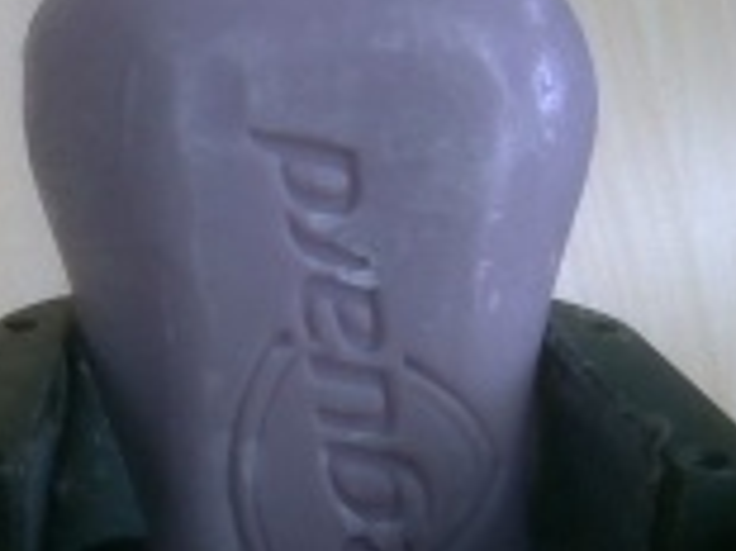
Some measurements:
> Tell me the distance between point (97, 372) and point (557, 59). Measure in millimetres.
Somewhere around 43 mm.
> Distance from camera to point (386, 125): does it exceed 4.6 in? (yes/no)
no
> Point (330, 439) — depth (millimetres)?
Maybe 79 mm.
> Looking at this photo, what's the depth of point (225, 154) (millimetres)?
It's roughly 75 mm from the lens.
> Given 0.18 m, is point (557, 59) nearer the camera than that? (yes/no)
yes
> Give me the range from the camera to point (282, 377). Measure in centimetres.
Its depth is about 7.8 cm.
